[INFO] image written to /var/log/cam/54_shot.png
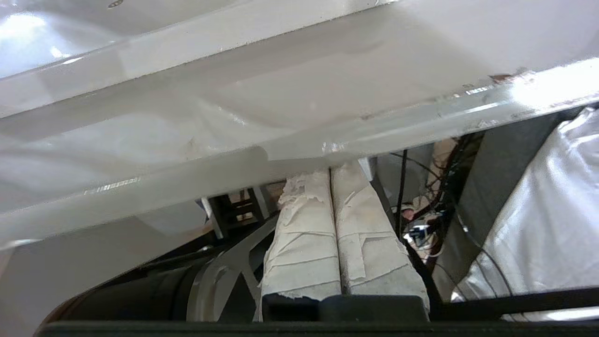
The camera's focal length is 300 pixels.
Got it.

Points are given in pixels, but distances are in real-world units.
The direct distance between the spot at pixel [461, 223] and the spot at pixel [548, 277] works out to 37.4 cm.
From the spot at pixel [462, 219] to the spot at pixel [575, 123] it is 54.0 cm.
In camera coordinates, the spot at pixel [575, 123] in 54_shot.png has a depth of 53.9 cm.
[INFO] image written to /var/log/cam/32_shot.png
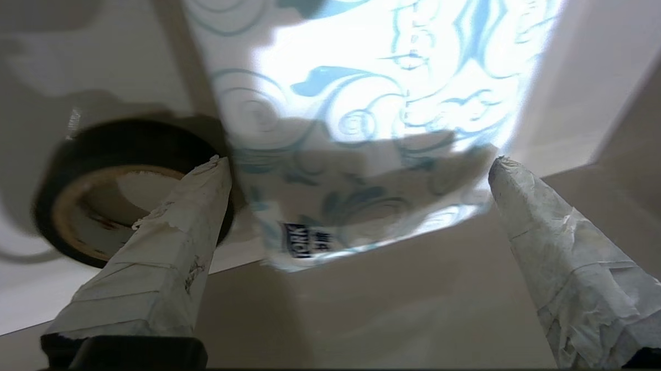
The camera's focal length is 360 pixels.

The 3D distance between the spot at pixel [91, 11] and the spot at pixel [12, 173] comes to 15.2 cm.
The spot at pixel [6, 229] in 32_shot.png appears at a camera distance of 31.5 cm.
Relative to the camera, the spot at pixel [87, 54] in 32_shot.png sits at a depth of 24.1 cm.
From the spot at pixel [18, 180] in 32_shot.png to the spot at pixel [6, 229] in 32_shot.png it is 6.4 cm.
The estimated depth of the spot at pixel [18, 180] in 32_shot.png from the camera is 28.5 cm.
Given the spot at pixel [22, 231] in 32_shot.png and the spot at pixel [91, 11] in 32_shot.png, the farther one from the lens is the spot at pixel [22, 231] in 32_shot.png.
